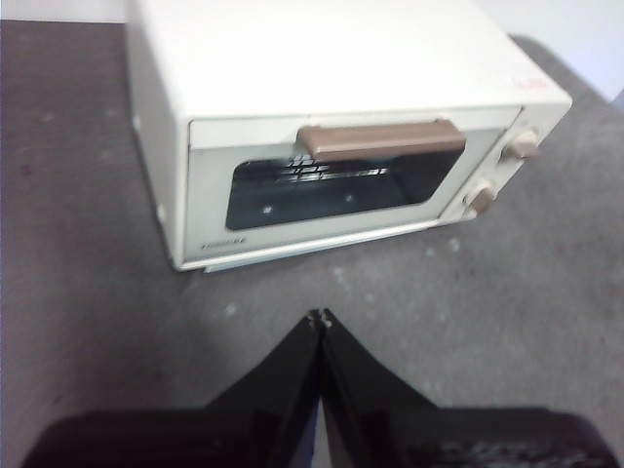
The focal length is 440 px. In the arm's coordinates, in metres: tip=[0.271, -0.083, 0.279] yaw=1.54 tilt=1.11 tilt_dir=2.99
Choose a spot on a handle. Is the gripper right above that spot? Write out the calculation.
Handle: at (338, 143)
Spot straight below the gripper: below the image
Error right in the image ~ 0.029 m
Error up in the image ~ 0.190 m
Image right, in the arm's axes = (cos(yaw), sin(yaw)) = (cos(1.54), sin(1.54)) = (0.031, 1.000)
Image up, in the arm's axes = (-sin(yaw), cos(yaw)) = (-1.000, 0.031)
Move = error right * image right + error up * image up = 0.029 * (0.031, 1.000) + 0.190 * (-1.000, 0.031) = (-0.189, 0.035) m
Goal = tip + move = (0.271, -0.083) + (-0.189, 0.035) = (0.082, -0.048) m
Distance to move = sqrt((-0.189)**2 + 0.035**2) = 0.192 m
Lined up (within 0.02 m)? 0.192 >= 0.02, so no
